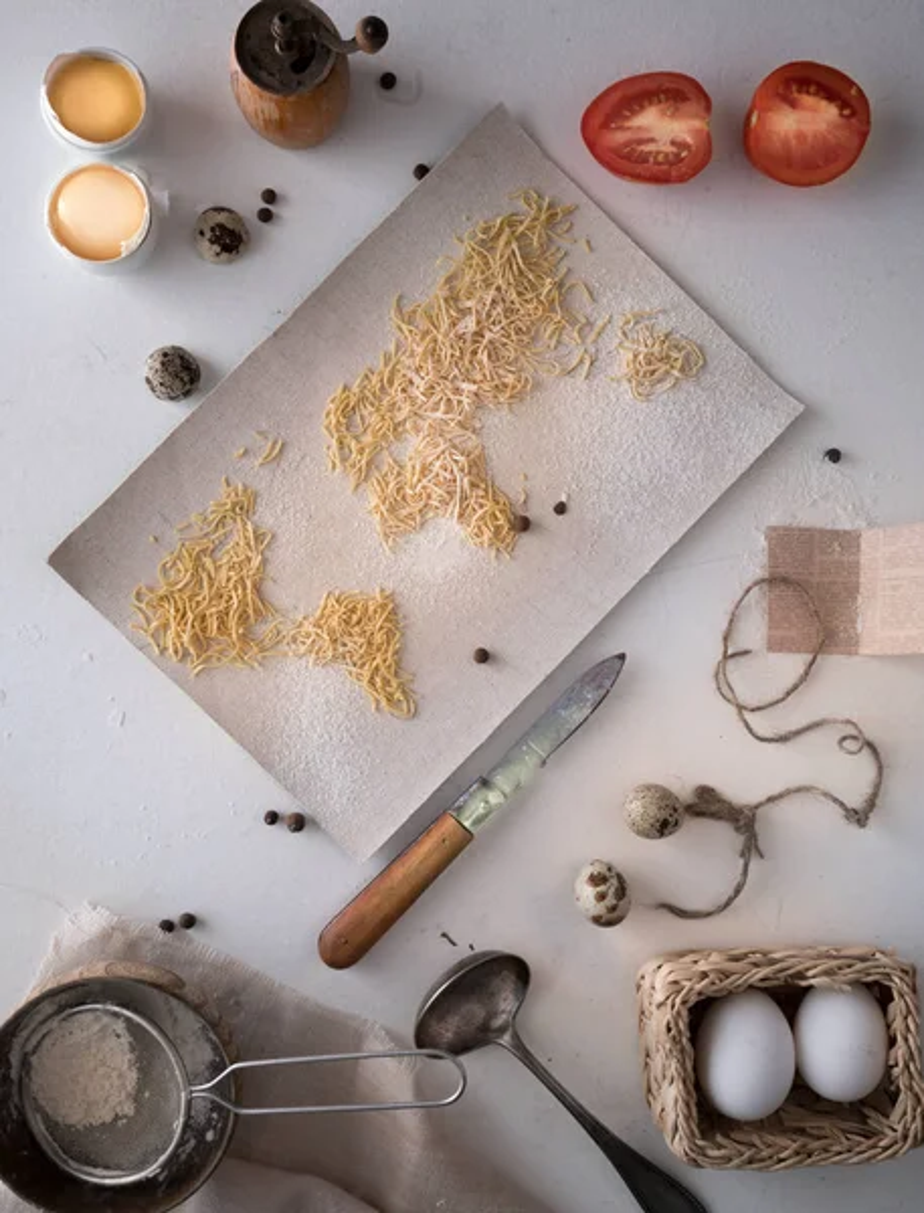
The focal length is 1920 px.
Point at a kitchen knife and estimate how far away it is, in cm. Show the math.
Location: (459, 823)
Endpoints: (326, 961), (621, 654)
Apparent size = √((621 - 326)² + (961 - 654)²) = 426 px
Real size ≈ 19.8 cm
Distance from the camera = focal length × real size / apparent size = 1920 × 19.8 / 426 = 89.2 cm
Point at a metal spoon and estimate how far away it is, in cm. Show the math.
Location: (490, 1021)
Endpoints: (443, 975), (682, 1211)
Apparent size = √((682 - 443)² + (1211 - 975)²) = 336 px
Real size ≈ 15.6 cm
Distance from the camera = focal length × real size / apparent size = 1920 × 15.6 / 336 = 89.1 cm
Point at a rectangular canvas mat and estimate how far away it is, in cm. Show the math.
Location: (433, 569)
Endpoints: (215, 714), (670, 284)
Apparent size = √((670 - 215)² + (714 - 284)²) = 626 px
Real size ≈ 29.9 cm
Distance from the camera = focal length × real size / apparent size = 1920 × 29.9 / 626 = 91.7 cm
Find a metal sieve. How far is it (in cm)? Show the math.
Location: (166, 1100)
Endpoints: (25, 1112), (462, 1072)
Apparent size = √((462 - 25)² + (1112 - 1072)²) = 439 px
Real size ≈ 19.6 cm
Distance from the camera = focal length × real size / apparent size = 1920 × 19.6 / 439 = 85.7 cm
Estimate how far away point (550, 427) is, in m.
0.92
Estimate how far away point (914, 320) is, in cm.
93.0
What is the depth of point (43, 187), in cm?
91.2
